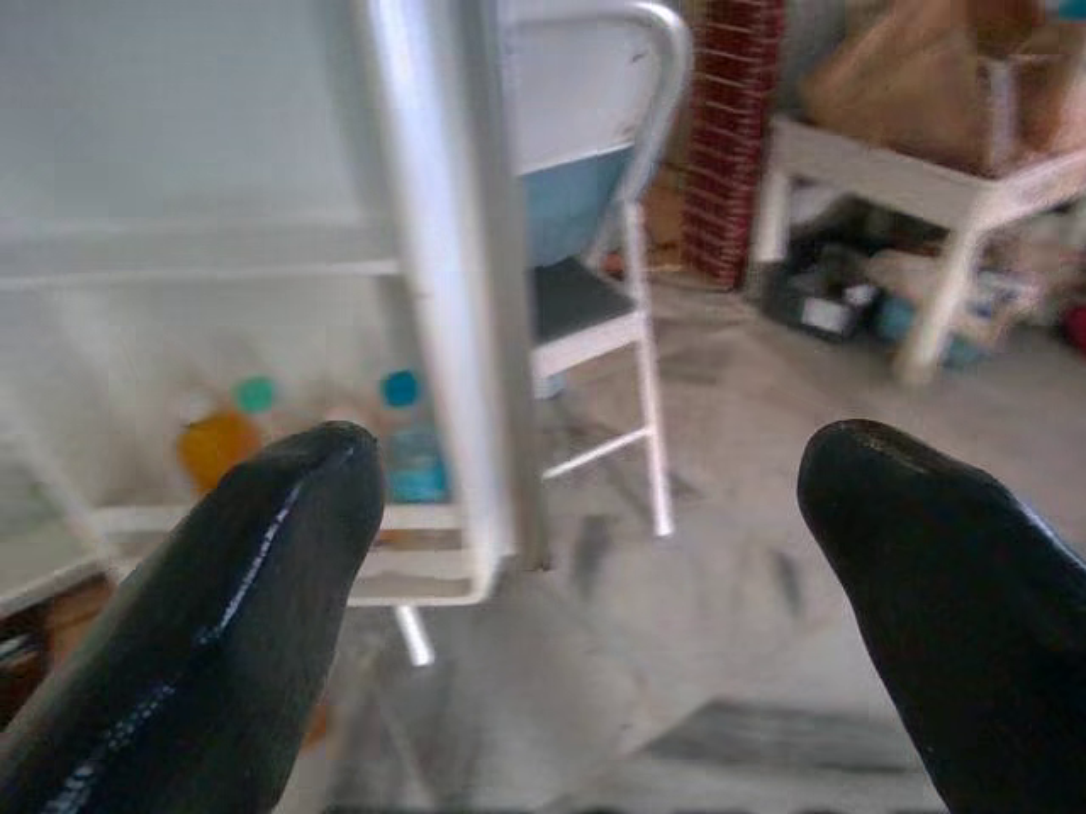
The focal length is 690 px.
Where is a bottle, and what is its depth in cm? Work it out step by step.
Pixel: (216, 440)
Endpoints: (178, 459), (233, 412)
Apparent size = sqrt((233 - 178)^2 + (459 - 412)^2) = 72 px
Real size ≈ 6.1 cm
Distance = focal length * real size / apparent size = 690 * 6.1 / 72 = 58.5 cm
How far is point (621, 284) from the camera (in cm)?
95.8
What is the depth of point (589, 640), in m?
0.91
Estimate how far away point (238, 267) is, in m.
0.45
